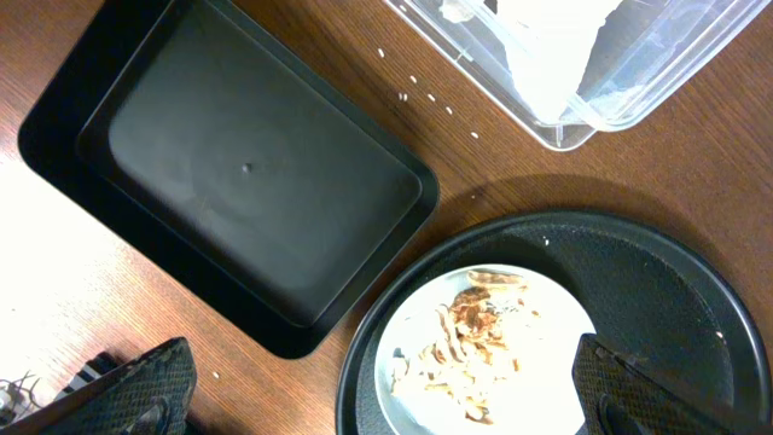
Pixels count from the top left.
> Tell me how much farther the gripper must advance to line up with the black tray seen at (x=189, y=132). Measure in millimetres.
249 millimetres
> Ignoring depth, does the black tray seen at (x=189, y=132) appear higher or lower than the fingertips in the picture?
higher
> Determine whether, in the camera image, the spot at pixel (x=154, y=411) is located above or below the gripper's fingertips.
below
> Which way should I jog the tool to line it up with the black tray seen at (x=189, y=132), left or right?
left
